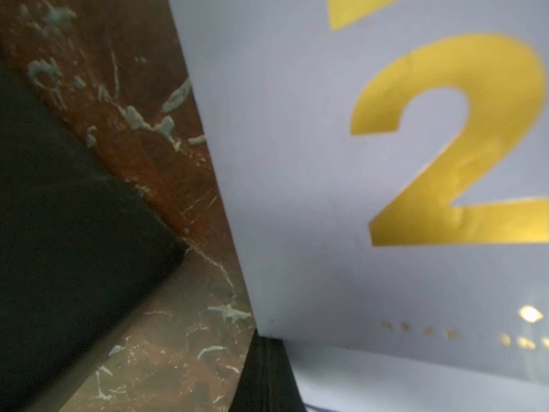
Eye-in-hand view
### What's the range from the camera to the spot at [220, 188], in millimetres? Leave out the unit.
82

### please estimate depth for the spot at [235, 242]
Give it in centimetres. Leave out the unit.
8.4

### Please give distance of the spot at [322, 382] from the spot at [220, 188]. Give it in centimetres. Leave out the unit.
8.0

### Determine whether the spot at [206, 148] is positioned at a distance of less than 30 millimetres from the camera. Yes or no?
No.

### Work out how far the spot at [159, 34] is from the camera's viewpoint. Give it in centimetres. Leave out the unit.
7.6

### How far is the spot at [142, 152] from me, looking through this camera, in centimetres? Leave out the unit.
8.9

